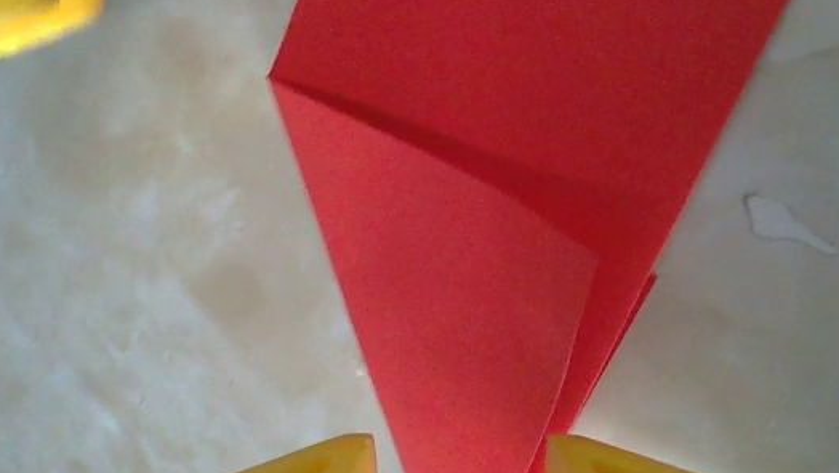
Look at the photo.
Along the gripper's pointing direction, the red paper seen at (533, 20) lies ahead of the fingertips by 6.3 cm.
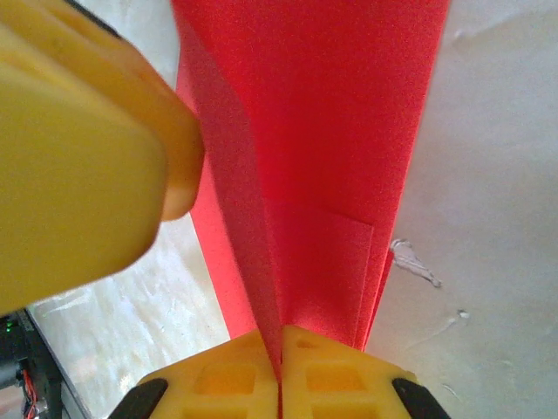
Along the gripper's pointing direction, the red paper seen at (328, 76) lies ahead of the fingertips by 2.3 cm.
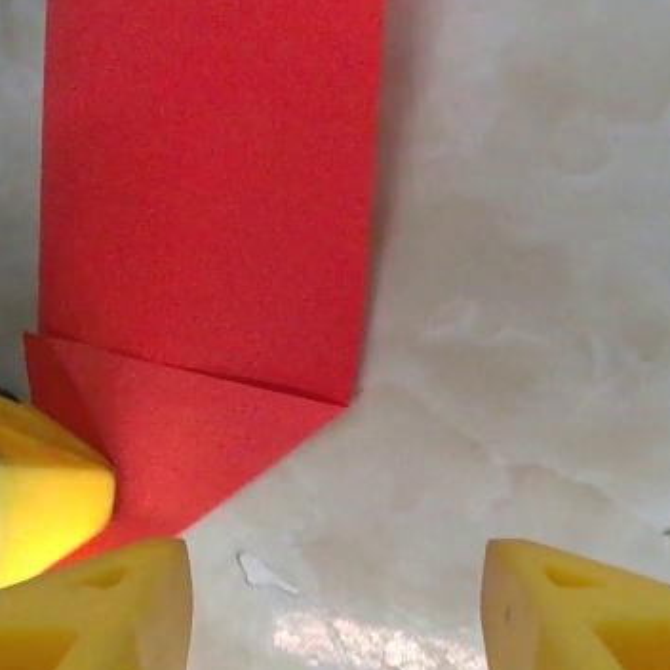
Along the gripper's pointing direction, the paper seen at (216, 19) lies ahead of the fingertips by 10.3 cm.
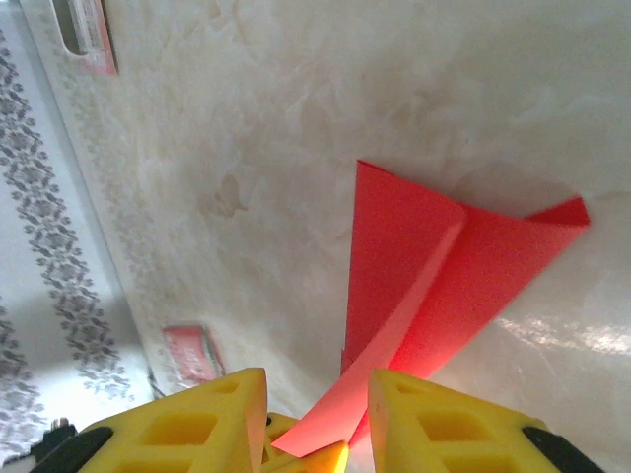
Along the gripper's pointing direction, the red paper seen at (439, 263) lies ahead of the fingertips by 5.2 cm.
